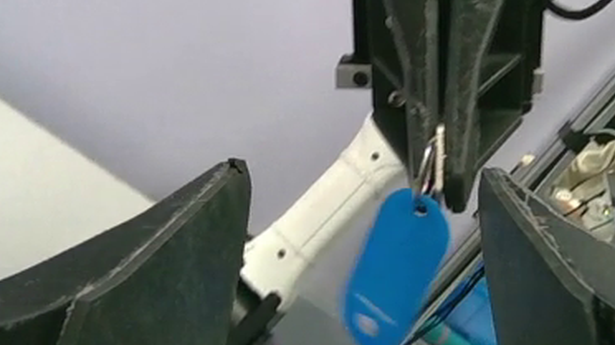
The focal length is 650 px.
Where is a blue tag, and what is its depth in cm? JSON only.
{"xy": [405, 248], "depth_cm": 16.6}
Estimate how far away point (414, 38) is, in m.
0.194
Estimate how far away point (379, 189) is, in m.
0.589
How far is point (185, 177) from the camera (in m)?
0.881
